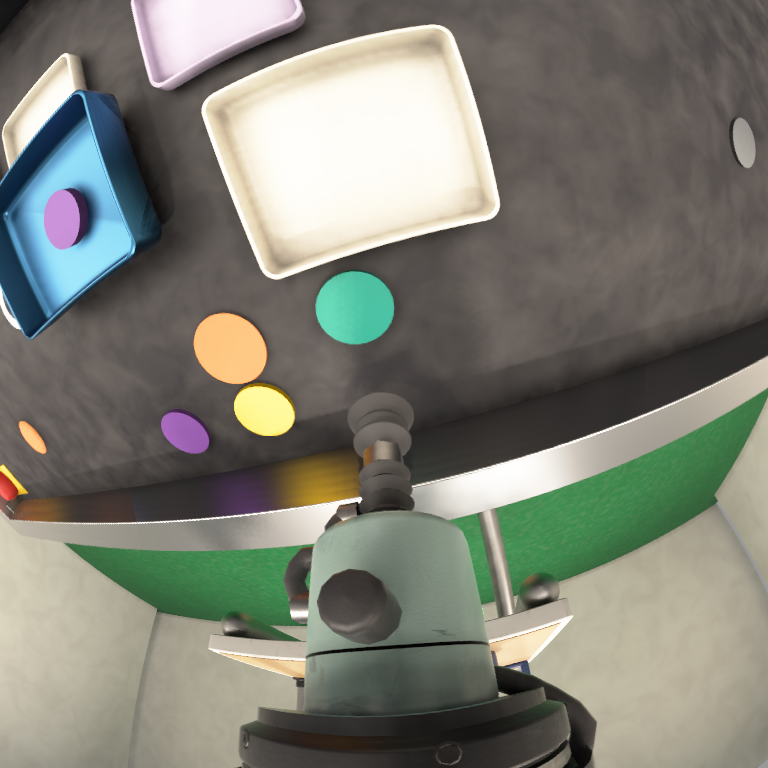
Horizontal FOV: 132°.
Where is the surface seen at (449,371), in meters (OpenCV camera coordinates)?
(0.050, -0.010, 0.251)

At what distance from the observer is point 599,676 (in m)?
1.785

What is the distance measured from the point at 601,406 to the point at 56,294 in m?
0.460

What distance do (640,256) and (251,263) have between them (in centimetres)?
29.3

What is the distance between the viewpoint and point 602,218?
18.3 centimetres

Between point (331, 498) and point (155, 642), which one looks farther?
point (155, 642)

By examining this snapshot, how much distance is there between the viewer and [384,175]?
0.169 m

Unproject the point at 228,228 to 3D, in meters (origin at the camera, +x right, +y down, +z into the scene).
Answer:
(-0.100, -0.100, 0.182)

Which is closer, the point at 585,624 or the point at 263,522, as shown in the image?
the point at 263,522

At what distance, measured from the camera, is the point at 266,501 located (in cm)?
26.0

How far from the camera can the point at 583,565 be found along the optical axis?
261.2 centimetres

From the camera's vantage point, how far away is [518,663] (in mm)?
471

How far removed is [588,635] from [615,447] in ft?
11.915

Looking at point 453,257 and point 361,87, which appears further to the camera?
point 453,257

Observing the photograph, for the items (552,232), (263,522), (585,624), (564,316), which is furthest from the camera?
(585,624)

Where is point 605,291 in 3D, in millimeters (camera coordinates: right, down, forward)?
(175, -73, 215)

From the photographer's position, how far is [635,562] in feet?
8.392

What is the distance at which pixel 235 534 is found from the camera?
272mm

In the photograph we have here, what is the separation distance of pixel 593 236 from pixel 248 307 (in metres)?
0.253

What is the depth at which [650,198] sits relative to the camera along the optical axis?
16.9 centimetres

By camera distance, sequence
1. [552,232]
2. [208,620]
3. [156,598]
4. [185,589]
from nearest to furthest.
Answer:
[552,232]
[185,589]
[156,598]
[208,620]

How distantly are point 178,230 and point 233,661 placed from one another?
15.532 ft

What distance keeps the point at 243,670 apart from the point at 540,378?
181.35 inches
